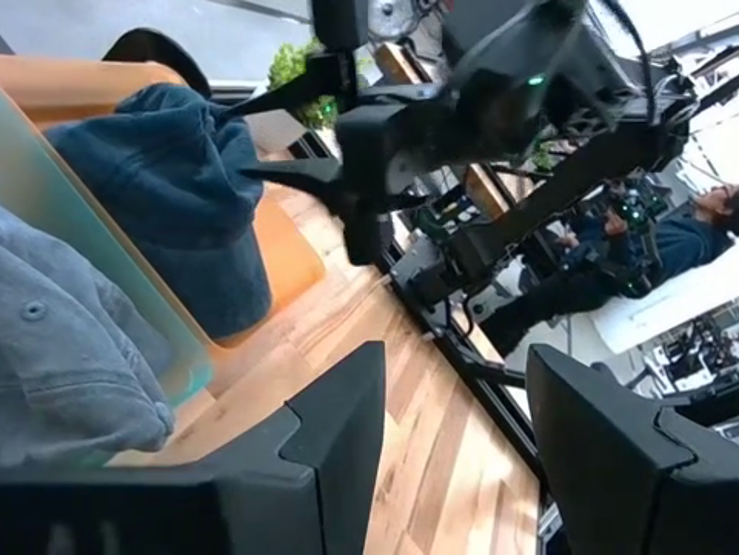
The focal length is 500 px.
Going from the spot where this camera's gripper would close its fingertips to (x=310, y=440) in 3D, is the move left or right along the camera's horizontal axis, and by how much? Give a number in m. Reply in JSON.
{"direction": "left", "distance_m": 0.029}

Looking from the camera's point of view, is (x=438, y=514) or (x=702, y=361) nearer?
(x=438, y=514)

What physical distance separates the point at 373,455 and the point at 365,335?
55.2 cm

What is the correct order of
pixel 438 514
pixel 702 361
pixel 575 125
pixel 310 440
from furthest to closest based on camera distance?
pixel 702 361 > pixel 438 514 > pixel 575 125 > pixel 310 440

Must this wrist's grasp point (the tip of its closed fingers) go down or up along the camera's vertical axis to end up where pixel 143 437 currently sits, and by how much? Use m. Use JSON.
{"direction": "down", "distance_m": 0.047}

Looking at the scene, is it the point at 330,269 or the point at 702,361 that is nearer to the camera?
the point at 330,269

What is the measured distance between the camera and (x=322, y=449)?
0.201 ft

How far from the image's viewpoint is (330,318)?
599 mm

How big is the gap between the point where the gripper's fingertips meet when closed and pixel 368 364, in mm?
27

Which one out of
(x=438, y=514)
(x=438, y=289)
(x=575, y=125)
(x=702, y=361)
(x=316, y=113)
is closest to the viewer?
(x=575, y=125)

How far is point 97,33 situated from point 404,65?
3.773 ft

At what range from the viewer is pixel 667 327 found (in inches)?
197.93

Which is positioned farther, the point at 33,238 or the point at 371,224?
the point at 371,224

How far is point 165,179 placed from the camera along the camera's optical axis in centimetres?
37.3

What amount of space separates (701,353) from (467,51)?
586.3 centimetres

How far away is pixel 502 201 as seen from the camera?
1.586m

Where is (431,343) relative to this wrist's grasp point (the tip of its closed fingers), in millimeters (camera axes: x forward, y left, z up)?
(655, -76, -81)

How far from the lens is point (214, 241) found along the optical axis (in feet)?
1.341

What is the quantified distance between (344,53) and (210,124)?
13.1 cm

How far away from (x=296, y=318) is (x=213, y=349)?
0.191 m

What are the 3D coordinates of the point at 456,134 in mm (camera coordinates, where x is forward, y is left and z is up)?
(329, -58, 95)

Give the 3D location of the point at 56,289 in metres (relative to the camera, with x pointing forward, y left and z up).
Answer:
(0.236, 0.139, -0.005)

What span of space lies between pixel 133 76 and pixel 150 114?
13.7 centimetres

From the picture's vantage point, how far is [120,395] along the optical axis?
219 millimetres

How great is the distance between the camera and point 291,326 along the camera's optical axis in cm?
54.3

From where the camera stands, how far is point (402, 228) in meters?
0.866

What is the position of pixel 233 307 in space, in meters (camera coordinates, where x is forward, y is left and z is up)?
(0.430, 0.112, -0.025)
